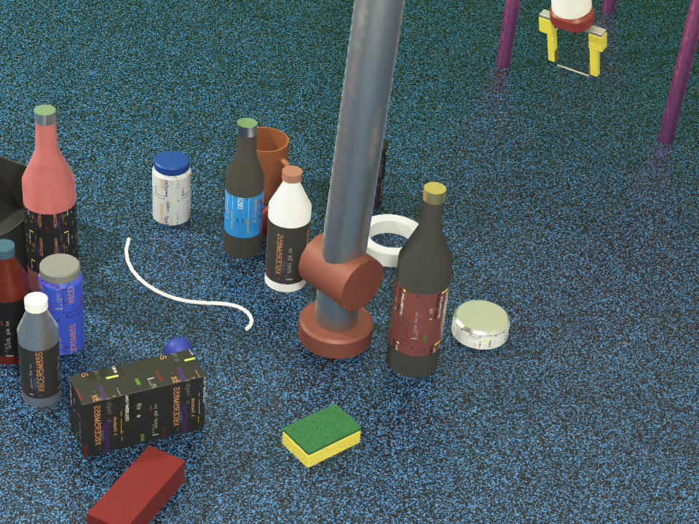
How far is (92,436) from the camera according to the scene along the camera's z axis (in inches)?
74.04

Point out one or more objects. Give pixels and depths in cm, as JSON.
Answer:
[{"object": "jar", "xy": [64, 298], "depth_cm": 199.4}]

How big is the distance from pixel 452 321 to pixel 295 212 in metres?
0.29

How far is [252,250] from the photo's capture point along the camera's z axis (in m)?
2.28

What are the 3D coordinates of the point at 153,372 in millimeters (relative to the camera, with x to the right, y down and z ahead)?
(-258, 145, 1904)

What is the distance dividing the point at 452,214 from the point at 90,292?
629mm

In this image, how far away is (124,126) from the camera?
2580 millimetres

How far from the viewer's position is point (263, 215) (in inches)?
90.38

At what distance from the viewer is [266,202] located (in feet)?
7.92

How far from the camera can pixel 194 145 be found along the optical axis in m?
2.54

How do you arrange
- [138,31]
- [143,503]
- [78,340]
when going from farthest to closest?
[138,31], [78,340], [143,503]

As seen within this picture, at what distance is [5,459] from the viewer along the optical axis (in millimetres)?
1883

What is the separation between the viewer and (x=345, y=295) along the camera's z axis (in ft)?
6.65

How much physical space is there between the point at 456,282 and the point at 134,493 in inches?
27.29

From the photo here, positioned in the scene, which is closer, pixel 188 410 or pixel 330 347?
pixel 188 410

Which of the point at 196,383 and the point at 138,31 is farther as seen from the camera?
the point at 138,31

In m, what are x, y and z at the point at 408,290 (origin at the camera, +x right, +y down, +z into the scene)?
(0.082, 0.039, 1.996)

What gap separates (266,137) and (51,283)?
0.57 metres
